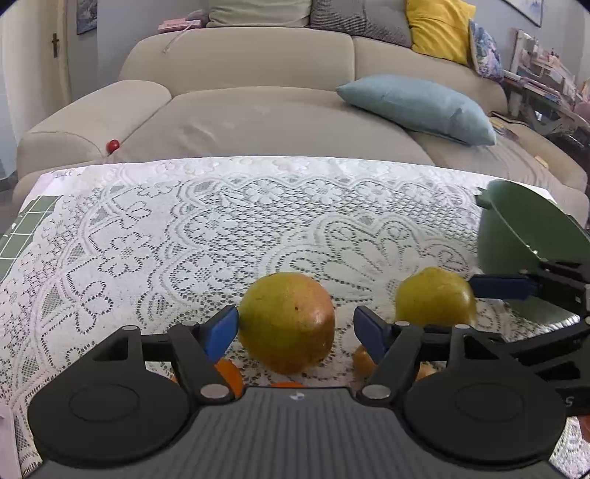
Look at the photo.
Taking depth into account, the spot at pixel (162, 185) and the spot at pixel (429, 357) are 369mm apart.
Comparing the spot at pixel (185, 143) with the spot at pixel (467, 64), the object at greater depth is the spot at pixel (467, 64).
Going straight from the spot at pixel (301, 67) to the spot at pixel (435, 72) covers 649mm.
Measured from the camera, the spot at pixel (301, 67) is 929mm away.
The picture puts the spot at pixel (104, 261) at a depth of 232mm.
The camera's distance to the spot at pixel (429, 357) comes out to 88mm.
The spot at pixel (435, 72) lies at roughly 986mm from the camera.
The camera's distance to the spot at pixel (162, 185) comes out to 343mm.
